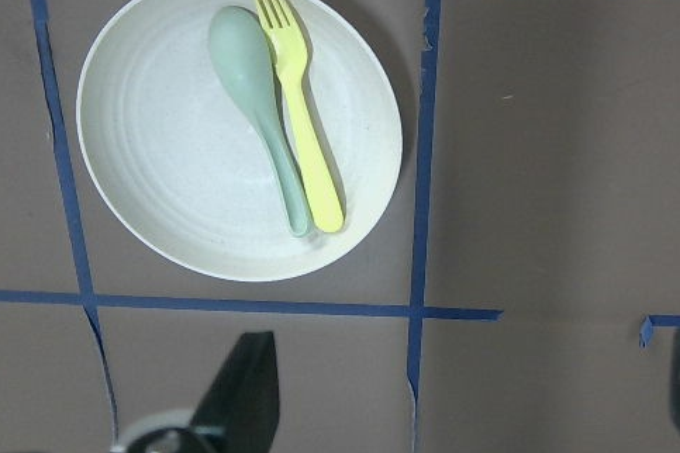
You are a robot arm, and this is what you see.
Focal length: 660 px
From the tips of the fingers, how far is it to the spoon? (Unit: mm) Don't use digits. Two hundred eighty-two millimetres.
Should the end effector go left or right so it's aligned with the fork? Left.
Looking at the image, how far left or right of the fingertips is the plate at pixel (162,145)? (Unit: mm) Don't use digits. Left by one hundred eighty-nine millimetres.
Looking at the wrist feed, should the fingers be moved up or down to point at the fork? Up.
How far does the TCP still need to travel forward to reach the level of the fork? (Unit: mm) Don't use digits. Two hundred sixty-three millimetres.
